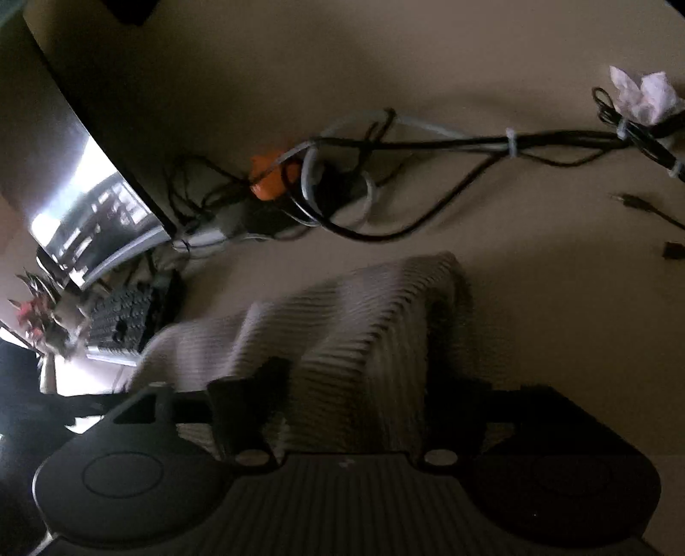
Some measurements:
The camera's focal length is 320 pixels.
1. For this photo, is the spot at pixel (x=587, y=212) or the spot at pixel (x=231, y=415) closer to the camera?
The spot at pixel (x=231, y=415) is nearer.
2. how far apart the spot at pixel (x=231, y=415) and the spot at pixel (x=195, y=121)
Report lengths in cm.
approx 38.1 centimeters
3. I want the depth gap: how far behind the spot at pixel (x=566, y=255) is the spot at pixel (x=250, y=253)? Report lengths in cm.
20.2 centimeters behind.
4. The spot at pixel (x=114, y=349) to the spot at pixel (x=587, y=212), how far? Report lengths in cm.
57.8 centimeters
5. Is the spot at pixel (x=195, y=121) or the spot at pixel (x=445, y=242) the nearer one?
The spot at pixel (x=445, y=242) is closest.
